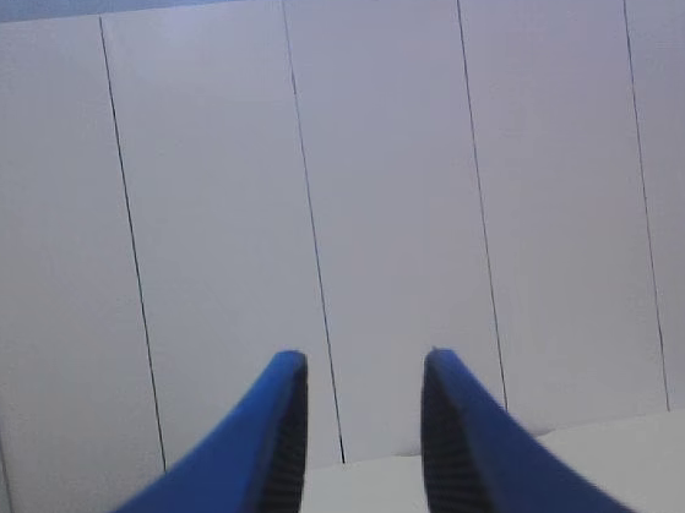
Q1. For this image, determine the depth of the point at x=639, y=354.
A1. 53.4in.

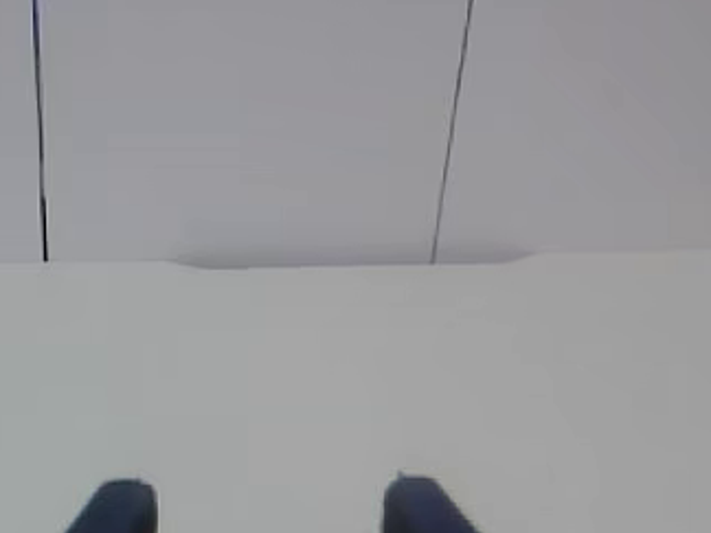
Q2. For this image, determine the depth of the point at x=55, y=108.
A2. 35.2in.

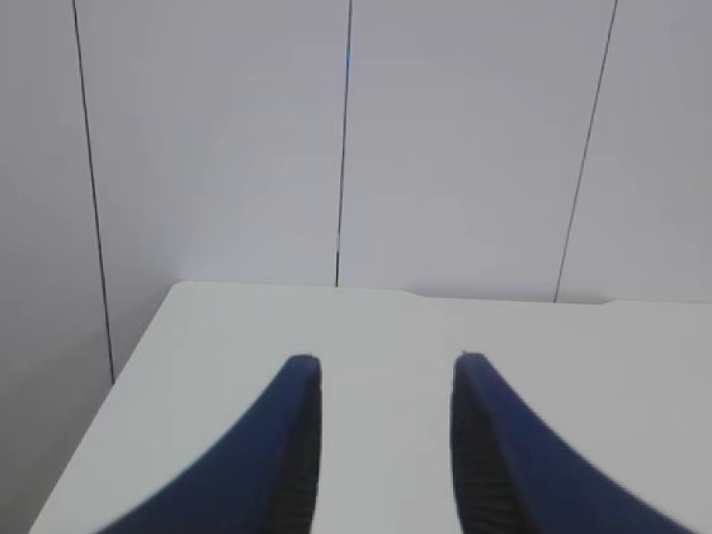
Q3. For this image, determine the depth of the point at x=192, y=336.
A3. 36.3in.

